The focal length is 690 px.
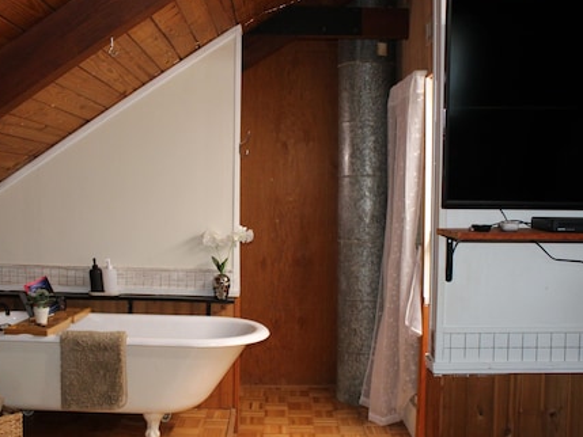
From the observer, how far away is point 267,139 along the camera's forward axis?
479 cm

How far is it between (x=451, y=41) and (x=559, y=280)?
3.09 ft

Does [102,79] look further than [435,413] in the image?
Yes

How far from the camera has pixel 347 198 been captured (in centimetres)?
452

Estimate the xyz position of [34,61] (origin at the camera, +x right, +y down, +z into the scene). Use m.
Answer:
(-0.93, -0.57, 2.47)

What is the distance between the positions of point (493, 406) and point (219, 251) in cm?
192

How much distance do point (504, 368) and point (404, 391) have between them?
1648 mm

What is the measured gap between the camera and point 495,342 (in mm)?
2497

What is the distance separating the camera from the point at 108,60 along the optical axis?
10.4 feet

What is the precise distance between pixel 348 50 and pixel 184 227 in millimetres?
1602

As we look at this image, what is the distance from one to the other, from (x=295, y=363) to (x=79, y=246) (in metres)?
1.77

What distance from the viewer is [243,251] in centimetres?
481

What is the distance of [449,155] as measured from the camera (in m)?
2.36

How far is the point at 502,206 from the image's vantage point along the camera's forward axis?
7.84 feet

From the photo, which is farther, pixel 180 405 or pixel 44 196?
pixel 44 196

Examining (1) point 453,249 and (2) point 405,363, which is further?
(2) point 405,363

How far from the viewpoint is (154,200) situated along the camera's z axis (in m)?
3.97

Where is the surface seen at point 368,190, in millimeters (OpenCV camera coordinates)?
(498, -179, 4469)

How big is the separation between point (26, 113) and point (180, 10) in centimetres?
86

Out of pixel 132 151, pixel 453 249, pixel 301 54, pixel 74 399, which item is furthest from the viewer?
pixel 301 54

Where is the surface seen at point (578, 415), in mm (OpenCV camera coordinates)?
(1029, 711, 2512)

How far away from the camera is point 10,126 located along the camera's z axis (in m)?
3.22

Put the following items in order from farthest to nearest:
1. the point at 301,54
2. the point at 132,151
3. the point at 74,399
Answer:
the point at 301,54 → the point at 132,151 → the point at 74,399
